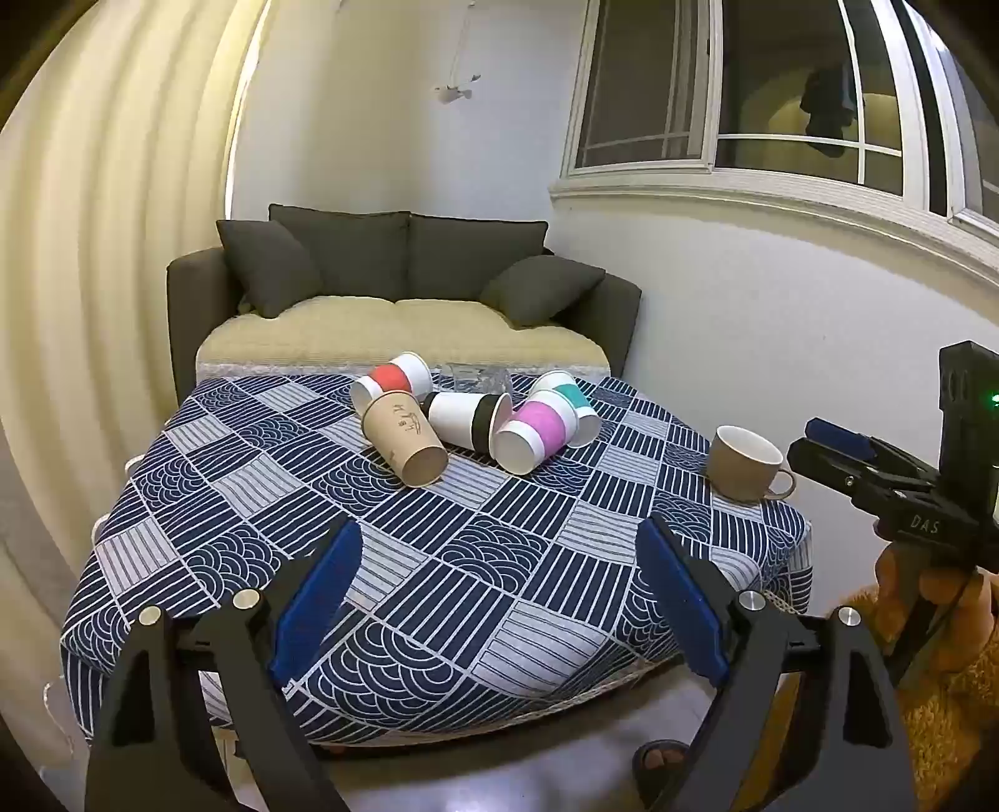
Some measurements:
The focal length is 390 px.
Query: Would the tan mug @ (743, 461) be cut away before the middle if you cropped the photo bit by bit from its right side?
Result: yes
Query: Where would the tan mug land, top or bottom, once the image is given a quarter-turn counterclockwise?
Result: top
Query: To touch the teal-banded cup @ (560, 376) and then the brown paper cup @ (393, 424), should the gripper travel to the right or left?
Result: left
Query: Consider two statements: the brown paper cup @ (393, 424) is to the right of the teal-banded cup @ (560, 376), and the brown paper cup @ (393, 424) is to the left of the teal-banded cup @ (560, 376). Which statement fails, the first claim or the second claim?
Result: the first claim
